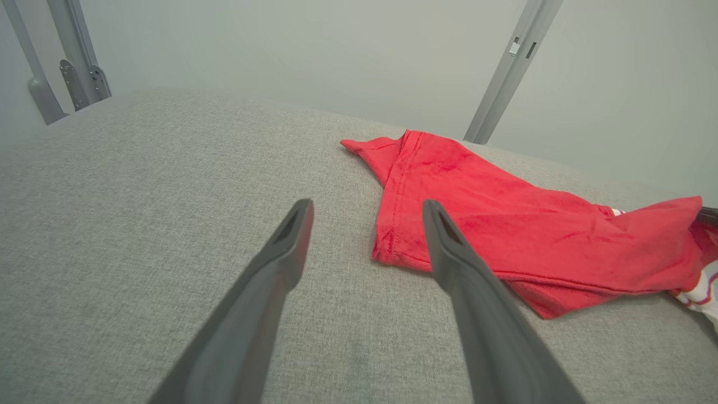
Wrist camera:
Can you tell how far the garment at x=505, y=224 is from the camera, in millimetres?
Depth: 216 mm.
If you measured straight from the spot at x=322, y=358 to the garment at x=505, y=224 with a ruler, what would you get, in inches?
Somewhere around 6.5 in.
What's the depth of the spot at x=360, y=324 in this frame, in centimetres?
Depth: 16.4 cm.
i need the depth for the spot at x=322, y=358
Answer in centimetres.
Estimated at 14.7 cm.
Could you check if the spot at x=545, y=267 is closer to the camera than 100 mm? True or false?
False
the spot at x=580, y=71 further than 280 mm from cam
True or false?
True
